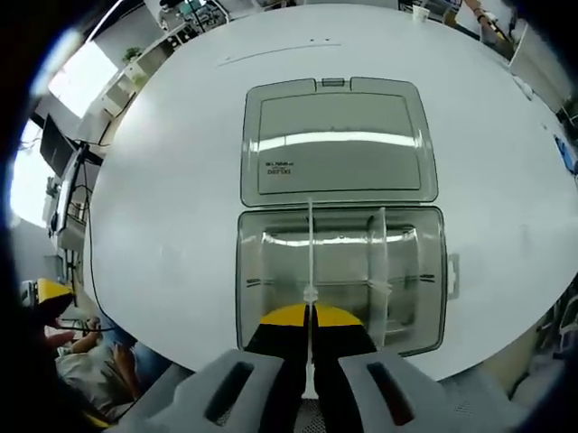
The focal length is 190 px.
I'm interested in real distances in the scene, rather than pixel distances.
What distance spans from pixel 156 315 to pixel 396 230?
31.9 centimetres

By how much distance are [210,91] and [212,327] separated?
1.279 ft

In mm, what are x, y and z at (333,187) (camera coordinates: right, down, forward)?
(23, -26, 146)

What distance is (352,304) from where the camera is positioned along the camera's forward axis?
0.158m

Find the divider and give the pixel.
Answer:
(310, 262)

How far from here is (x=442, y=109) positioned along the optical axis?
0.644 ft

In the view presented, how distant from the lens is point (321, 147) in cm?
14.7

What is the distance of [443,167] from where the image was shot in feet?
0.579

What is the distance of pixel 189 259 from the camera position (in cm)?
19.3

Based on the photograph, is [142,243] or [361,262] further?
[142,243]

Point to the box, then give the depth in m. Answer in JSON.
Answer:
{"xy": [340, 275], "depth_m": 0.166}

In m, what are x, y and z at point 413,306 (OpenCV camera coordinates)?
(0.104, 0.082, 0.147)

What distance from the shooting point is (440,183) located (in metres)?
0.173

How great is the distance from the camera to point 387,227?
169 millimetres

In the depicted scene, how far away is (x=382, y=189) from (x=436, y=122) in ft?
0.583

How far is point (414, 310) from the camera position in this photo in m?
0.145

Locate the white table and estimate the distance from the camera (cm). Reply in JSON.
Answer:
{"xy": [172, 180], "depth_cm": 22.8}

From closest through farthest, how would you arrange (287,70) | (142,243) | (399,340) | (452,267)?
(452,267), (399,340), (142,243), (287,70)

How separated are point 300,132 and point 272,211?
7.1 cm

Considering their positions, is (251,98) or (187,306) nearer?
(251,98)
